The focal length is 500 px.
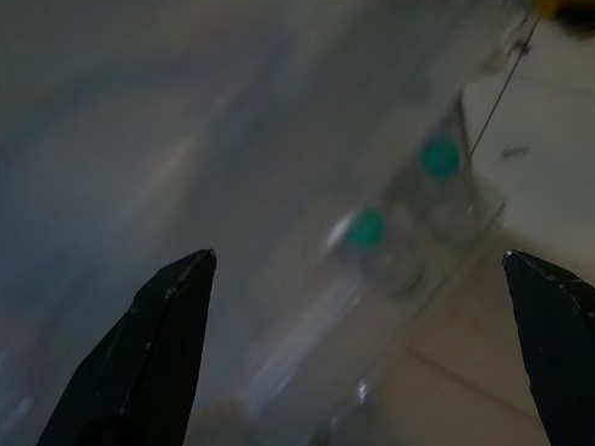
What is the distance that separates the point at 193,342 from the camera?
9.7 cm

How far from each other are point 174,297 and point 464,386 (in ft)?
2.761

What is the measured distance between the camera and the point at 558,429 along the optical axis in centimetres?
8.2

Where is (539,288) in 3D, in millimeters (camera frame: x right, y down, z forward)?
(48, 13, 96)

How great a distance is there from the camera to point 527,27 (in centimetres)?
97.3

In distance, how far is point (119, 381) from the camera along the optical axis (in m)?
0.073

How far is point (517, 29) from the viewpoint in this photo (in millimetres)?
979

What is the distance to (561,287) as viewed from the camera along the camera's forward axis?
0.285ft

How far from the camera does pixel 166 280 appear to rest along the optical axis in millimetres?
93

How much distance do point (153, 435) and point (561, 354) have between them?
6.9 cm

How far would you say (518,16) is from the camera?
38.65 inches

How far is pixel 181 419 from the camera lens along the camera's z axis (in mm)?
88

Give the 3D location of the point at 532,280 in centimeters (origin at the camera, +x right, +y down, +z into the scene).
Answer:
(4.9, 1.2, 10.0)

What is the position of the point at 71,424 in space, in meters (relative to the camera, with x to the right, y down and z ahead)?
(-0.030, 0.027, 0.068)
